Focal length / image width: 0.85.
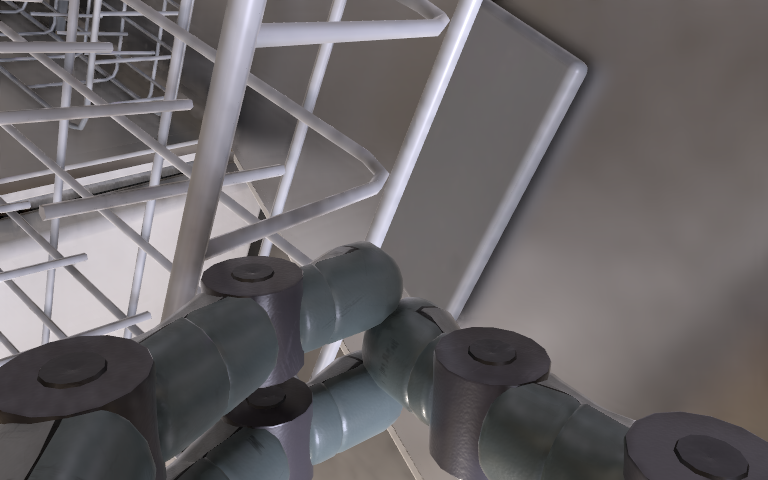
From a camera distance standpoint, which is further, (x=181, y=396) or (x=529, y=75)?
(x=529, y=75)

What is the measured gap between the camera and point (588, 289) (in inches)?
12.43

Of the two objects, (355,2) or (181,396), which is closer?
(181,396)

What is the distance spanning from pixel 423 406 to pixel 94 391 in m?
0.053

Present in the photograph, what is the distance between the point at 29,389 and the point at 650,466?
7.1 centimetres

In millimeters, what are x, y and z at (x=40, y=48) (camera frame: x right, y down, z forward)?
(-117, -65, 222)

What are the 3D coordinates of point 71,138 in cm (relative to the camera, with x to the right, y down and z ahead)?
(-30.1, -9.8, 62.8)

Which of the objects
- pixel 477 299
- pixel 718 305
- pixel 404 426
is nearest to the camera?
pixel 718 305

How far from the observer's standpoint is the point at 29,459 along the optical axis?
6.2cm

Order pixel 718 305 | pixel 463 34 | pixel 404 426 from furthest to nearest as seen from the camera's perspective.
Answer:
1. pixel 404 426
2. pixel 718 305
3. pixel 463 34

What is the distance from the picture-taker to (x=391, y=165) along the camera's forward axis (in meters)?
0.452

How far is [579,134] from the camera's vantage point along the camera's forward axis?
31.8cm

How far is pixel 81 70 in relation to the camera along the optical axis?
0.747 metres

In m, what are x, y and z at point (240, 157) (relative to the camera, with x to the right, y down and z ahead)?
(-0.150, -0.086, 0.681)

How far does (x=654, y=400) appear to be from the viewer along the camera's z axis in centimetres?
28.7

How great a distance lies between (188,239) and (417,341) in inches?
1.85

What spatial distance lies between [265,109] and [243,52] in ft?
1.769

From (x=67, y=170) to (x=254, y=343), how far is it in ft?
1.878

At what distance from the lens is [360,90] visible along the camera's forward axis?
484 mm

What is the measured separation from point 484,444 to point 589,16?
0.886 ft

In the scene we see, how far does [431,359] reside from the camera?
0.107 meters

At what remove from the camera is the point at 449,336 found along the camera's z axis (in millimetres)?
108

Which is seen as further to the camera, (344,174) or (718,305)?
(344,174)
